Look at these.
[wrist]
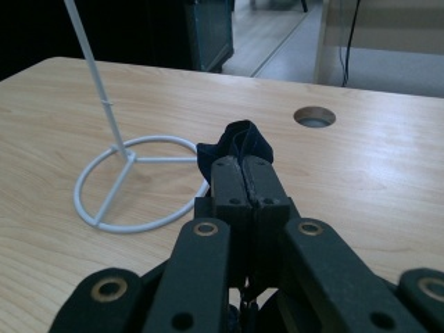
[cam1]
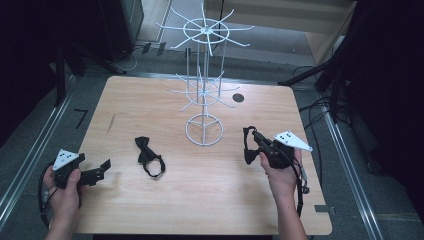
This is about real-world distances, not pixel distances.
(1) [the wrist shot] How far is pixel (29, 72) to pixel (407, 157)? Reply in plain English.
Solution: Just about 24.8 inches.
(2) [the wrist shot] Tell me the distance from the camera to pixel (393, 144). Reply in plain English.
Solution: Around 12.5 inches.
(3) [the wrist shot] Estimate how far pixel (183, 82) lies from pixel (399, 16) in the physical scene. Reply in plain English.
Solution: About 45.6 inches, straight-line.
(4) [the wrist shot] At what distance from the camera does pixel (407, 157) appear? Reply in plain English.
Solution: I'd estimate 11.9 inches.
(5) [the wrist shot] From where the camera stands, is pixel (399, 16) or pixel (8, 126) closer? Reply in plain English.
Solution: The nearer one is pixel (8, 126).
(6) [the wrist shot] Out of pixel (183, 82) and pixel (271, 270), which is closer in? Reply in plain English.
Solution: Pixel (271, 270) is closer.
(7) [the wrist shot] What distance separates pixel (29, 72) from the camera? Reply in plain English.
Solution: Looks like 22.1 inches.
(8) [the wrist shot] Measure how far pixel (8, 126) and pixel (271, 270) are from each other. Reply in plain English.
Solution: Estimated: 18.0 inches.
